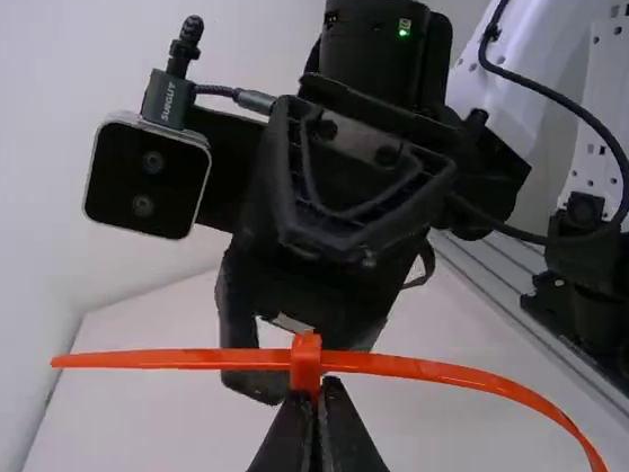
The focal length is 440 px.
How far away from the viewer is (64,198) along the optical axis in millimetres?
828

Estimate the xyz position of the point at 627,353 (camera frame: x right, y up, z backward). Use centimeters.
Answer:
(31.3, -11.7, -43.4)

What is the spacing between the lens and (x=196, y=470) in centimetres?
50.0

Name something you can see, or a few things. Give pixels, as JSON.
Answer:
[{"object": "red cable tie", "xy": [440, 372]}]

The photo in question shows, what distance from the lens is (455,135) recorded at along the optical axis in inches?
6.62

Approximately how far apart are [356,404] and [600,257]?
1.013 feet

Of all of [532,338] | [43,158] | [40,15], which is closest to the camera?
[532,338]

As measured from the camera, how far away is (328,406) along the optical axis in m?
0.077

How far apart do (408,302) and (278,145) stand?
1.918 ft

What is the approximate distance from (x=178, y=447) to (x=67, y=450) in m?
0.173

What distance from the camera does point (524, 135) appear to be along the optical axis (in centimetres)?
27.6

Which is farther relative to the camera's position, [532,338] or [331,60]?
[532,338]

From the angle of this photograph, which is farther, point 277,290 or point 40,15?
point 40,15

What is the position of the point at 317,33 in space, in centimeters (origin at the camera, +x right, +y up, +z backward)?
(0.5, 37.8, -82.3)

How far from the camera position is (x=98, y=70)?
760mm

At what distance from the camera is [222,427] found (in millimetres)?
548

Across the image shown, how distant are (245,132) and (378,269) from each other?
83 mm

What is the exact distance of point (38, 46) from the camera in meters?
0.725
